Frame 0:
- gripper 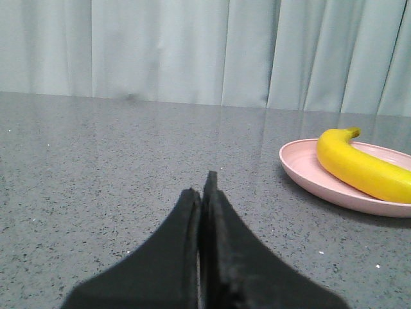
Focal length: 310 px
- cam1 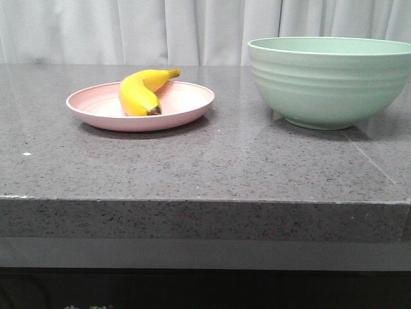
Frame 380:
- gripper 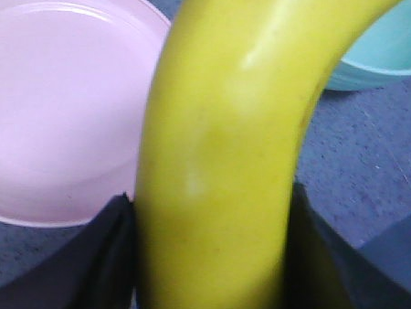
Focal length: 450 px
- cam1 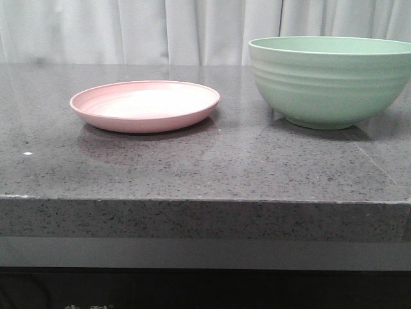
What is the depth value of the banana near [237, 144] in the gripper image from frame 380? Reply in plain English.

Around 0.094 m.

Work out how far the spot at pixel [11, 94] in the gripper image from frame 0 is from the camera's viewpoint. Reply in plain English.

It's roughly 0.770 m from the lens.

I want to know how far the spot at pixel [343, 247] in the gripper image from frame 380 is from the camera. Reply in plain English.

Maybe 0.094 m.

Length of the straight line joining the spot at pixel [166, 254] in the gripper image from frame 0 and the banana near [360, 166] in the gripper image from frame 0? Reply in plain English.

It's about 0.345 m.

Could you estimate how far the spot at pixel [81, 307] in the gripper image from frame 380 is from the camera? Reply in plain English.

It's 0.080 m away.

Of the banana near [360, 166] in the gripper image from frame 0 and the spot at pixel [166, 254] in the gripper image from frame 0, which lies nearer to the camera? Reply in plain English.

The spot at pixel [166, 254] in the gripper image from frame 0.

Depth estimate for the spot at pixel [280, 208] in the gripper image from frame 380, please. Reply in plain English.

Estimated at 0.105 m.

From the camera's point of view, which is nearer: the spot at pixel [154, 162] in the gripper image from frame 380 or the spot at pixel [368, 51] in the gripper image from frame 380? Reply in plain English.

That would be the spot at pixel [154, 162] in the gripper image from frame 380.

